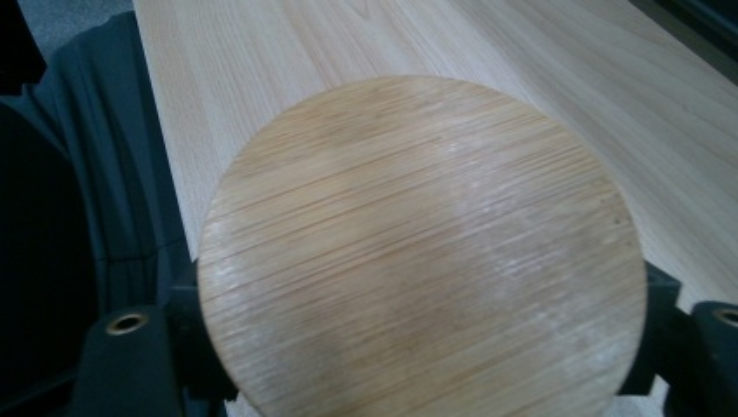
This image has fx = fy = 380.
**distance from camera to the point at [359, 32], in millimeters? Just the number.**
215

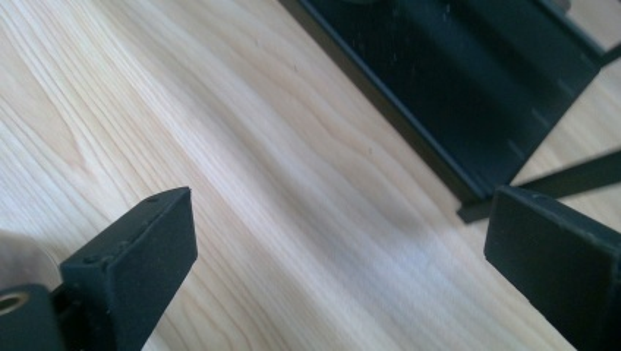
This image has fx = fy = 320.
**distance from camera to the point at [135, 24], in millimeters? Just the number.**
170

